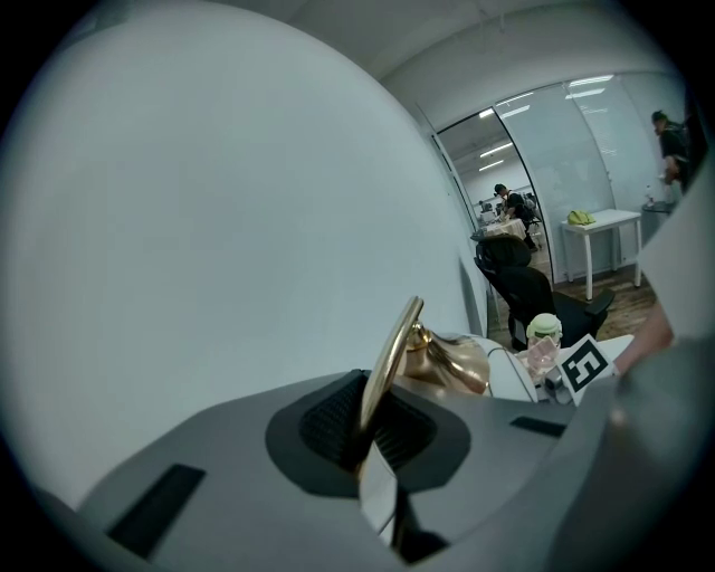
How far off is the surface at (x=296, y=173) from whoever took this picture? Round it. about 20 cm
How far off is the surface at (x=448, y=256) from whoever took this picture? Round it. about 65 cm
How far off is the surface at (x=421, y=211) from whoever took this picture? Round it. about 52 cm
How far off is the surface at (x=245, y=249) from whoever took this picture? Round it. about 14 cm
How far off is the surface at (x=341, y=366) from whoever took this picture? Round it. about 19 cm
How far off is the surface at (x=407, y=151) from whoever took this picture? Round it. about 63 cm
